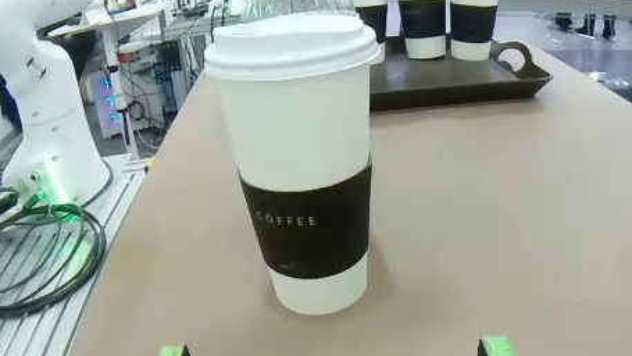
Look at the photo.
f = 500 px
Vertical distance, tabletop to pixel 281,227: 6.8cm
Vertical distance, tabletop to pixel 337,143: 11.3cm
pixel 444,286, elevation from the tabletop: 0.0cm
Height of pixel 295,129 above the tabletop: 12.5cm
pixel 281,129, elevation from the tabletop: 12.6cm
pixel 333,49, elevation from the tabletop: 16.1cm
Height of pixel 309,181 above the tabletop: 9.6cm
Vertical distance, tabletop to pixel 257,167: 10.3cm
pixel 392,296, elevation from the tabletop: 0.0cm
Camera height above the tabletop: 21.2cm
